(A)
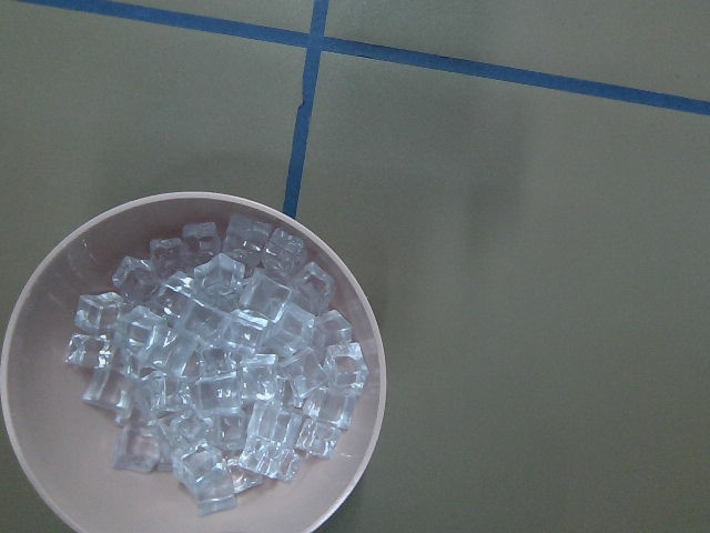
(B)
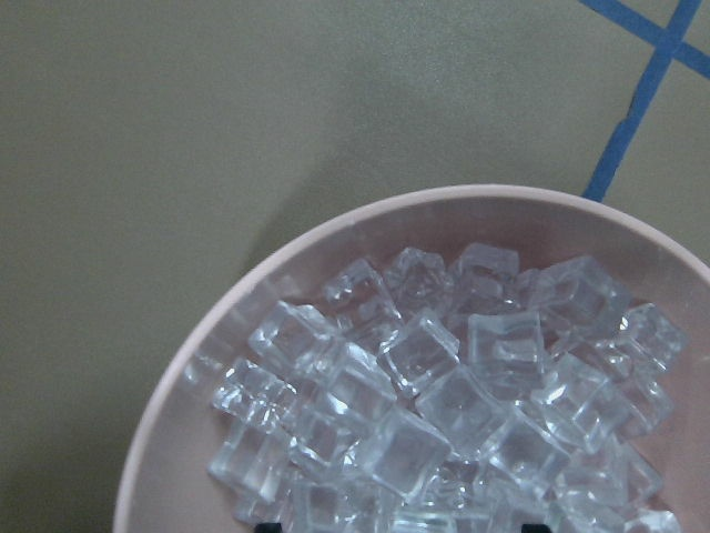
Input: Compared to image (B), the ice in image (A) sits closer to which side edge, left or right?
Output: Left
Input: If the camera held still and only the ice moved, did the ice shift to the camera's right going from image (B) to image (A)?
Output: No
